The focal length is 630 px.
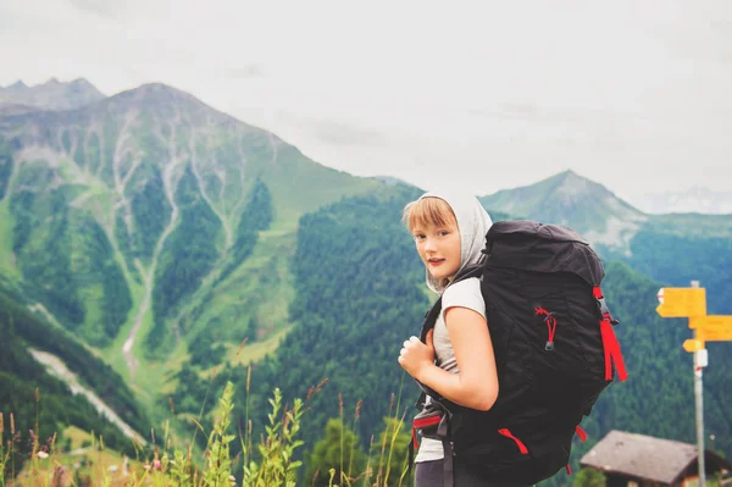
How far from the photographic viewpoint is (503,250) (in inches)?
78.3

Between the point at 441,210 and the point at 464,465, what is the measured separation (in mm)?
830

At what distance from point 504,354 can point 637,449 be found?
3910 centimetres

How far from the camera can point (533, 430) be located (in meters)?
1.94

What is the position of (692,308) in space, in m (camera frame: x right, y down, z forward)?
(5.62, 1.11, 10.92)

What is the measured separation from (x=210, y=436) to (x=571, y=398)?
1770mm

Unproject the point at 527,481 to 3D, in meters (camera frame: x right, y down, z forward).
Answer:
(0.51, 0.76, 2.02)

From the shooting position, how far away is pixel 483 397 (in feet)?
5.98

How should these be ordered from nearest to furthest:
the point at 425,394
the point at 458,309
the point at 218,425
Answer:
the point at 458,309 → the point at 425,394 → the point at 218,425

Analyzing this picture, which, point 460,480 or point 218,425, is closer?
point 460,480

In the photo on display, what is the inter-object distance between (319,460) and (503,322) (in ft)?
114

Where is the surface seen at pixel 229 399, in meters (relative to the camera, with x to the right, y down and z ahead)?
(-0.58, 0.67, 2.71)

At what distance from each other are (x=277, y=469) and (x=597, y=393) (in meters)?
1.34

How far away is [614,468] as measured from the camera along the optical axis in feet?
115

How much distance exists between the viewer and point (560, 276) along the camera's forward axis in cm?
197

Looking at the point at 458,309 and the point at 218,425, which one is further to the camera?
the point at 218,425

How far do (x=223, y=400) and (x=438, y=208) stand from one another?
1218 millimetres

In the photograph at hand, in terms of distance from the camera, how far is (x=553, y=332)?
1.87m

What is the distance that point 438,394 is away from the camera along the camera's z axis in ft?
6.62

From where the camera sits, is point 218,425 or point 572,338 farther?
point 218,425

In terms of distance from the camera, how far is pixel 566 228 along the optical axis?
7.02 feet

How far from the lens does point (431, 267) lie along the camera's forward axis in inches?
87.7

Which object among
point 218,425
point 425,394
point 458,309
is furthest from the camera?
point 218,425
